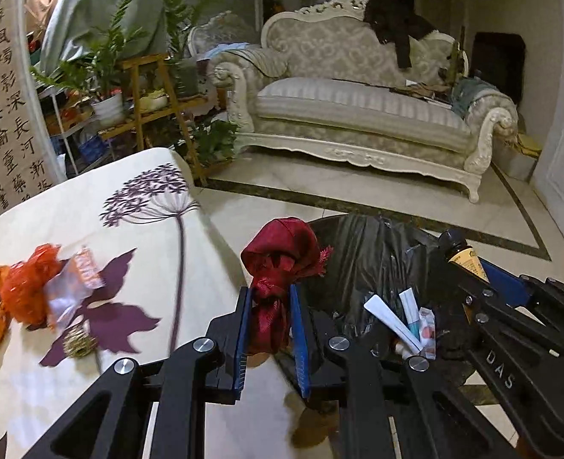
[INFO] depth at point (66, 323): 14.1 centimetres
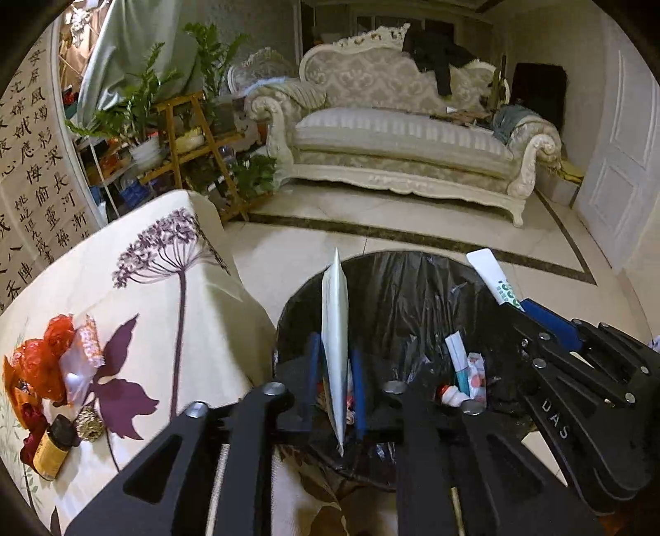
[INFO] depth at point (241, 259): 112.9 centimetres
